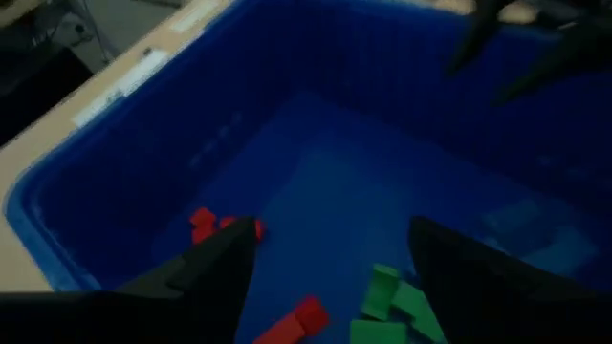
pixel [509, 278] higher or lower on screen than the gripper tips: lower
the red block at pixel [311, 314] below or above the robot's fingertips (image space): below
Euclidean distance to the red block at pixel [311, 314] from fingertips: 300 mm
